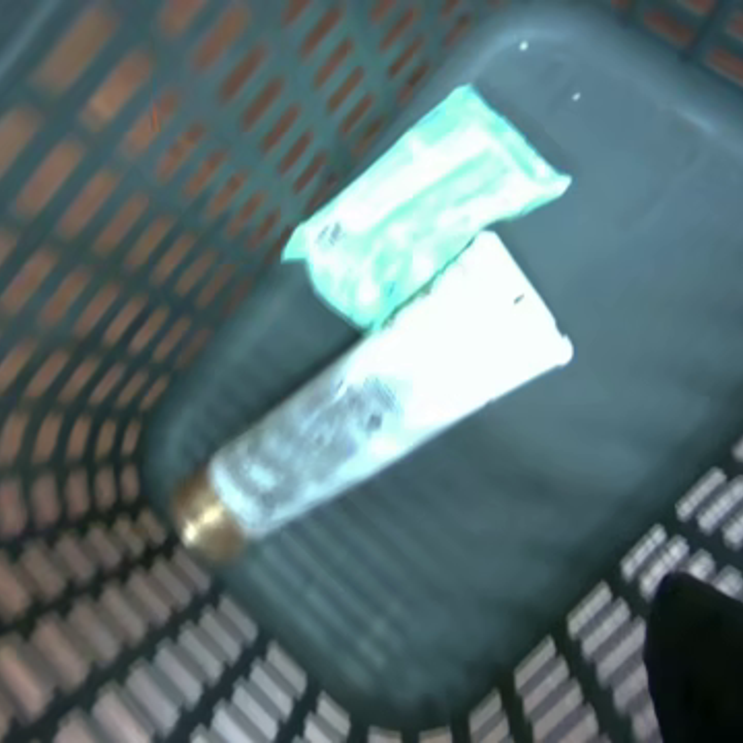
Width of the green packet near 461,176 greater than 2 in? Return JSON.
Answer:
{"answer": true}
